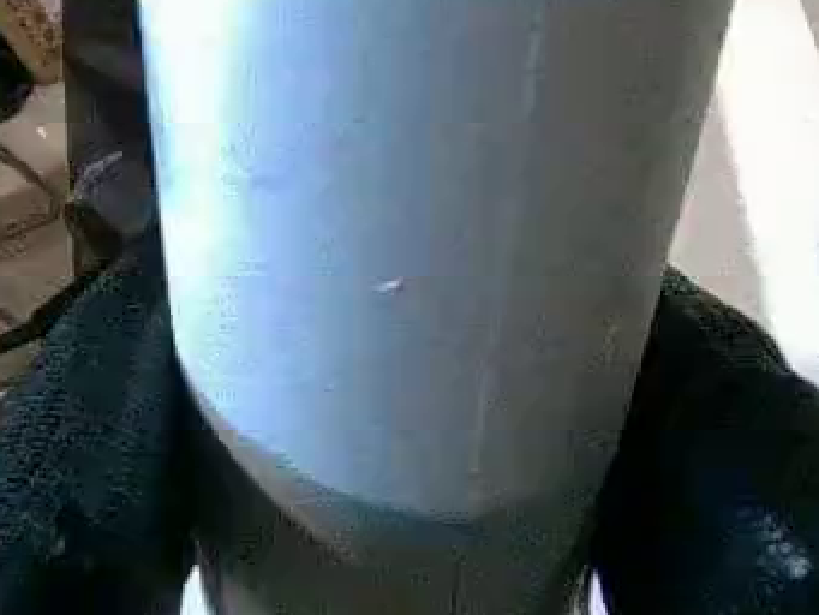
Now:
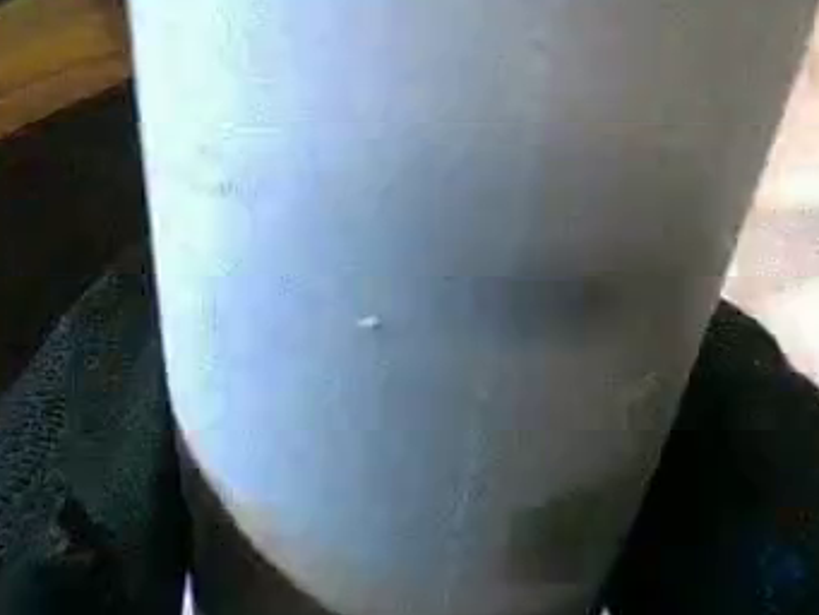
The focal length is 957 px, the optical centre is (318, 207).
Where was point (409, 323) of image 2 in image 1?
moved
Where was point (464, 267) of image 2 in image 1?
moved
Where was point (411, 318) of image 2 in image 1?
moved
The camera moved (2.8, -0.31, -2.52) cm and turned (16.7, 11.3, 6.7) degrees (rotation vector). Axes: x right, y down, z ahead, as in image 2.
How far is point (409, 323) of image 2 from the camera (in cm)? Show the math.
In image 1: it moved, so can't triangulate
Depth by eye ≈ 6.3 cm
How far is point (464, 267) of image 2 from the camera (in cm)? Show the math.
In image 1: it moved, so can't triangulate
Depth by eye ≈ 6.1 cm
